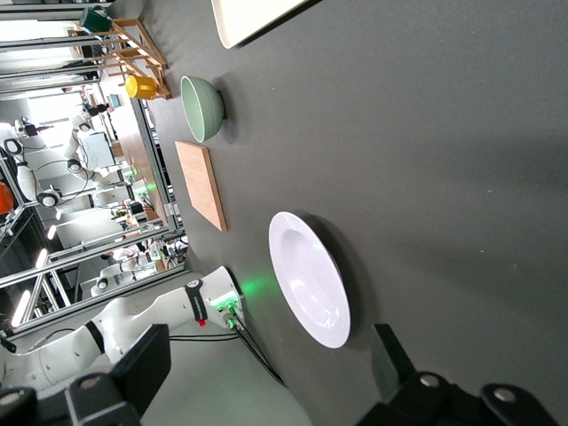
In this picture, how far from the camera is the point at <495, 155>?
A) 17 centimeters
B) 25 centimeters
B
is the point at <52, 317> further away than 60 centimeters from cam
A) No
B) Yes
B
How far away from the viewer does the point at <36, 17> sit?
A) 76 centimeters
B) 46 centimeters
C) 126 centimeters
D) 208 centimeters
C
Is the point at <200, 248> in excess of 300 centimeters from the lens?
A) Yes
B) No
B
